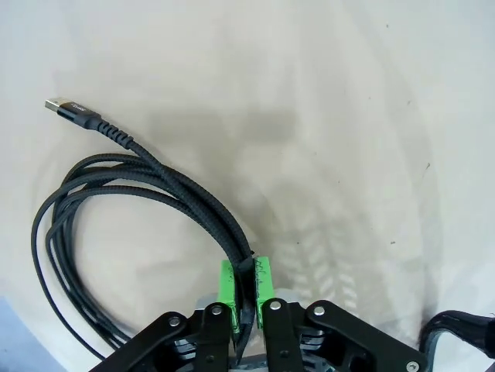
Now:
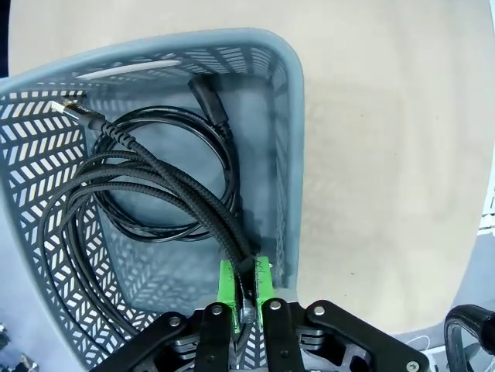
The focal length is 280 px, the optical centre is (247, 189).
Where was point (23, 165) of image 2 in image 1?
out of view
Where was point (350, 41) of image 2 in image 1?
[443, 269]
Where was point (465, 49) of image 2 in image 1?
out of view
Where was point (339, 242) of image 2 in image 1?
out of view
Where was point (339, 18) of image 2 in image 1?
[437, 254]
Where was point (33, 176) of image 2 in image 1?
out of view
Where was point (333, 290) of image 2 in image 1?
out of view
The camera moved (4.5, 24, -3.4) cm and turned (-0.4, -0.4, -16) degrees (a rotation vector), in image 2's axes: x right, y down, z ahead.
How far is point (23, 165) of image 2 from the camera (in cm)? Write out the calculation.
Same point in image 1: out of view, so can't triangulate
Estimated depth ~ 17.8 cm
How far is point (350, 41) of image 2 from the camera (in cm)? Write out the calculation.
Same point in image 1: (443, 269)
Lens distortion: too large to triangulate
Estimated depth ~ 21.7 cm
